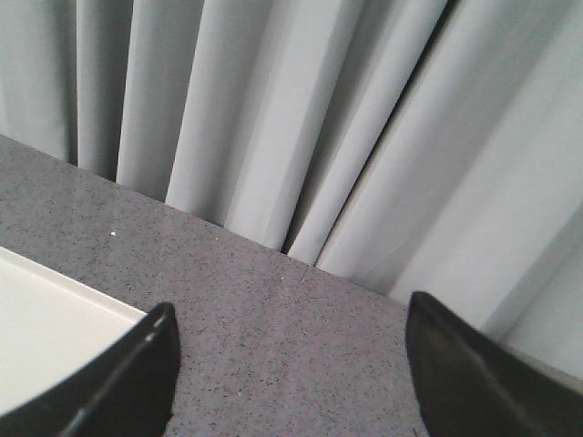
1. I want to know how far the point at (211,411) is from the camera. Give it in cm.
41.1 centimeters
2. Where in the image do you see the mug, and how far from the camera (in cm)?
not visible
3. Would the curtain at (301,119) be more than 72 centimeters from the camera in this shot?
no
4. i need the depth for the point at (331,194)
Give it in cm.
57.6 centimeters
